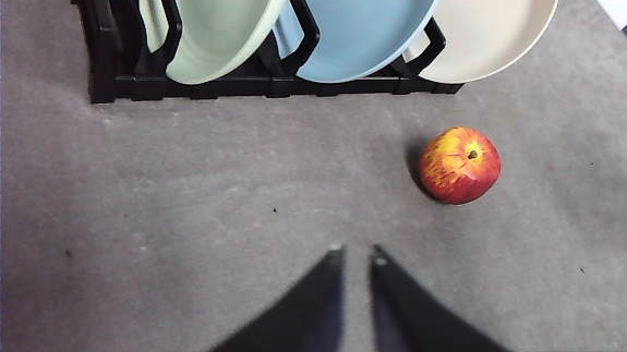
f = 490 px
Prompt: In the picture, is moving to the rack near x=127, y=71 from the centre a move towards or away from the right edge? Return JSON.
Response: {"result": "away from"}

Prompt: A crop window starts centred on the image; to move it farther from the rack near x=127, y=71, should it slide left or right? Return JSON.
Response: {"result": "right"}

